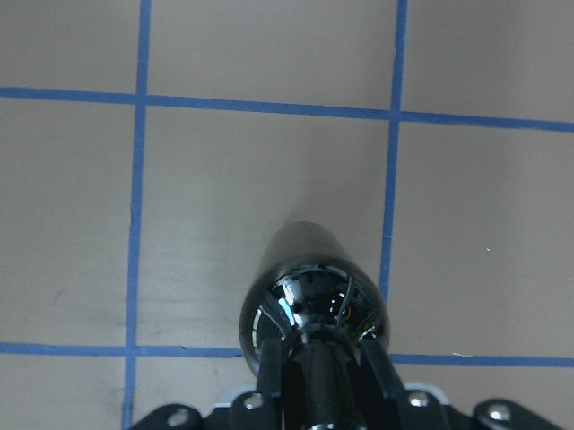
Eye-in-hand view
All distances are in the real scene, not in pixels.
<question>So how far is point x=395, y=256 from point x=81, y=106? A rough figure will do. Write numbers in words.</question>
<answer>thirty-three centimetres</answer>
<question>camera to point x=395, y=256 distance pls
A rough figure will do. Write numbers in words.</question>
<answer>forty-one centimetres</answer>
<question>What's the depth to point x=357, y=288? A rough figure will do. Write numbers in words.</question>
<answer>nineteen centimetres</answer>
